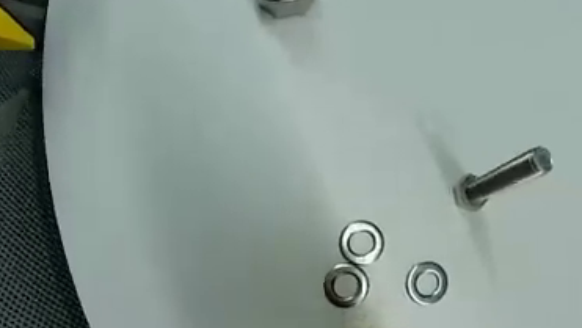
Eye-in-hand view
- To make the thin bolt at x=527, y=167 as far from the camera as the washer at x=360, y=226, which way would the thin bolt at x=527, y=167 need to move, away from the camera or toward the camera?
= away from the camera
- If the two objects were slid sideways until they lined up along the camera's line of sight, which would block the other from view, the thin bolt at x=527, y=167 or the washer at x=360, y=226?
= the thin bolt
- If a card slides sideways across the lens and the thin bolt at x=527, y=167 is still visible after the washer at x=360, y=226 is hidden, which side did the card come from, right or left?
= left
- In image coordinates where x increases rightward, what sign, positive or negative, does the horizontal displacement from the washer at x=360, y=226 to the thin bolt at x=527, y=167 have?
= positive
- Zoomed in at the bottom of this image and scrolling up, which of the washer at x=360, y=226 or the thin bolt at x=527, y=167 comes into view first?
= the washer
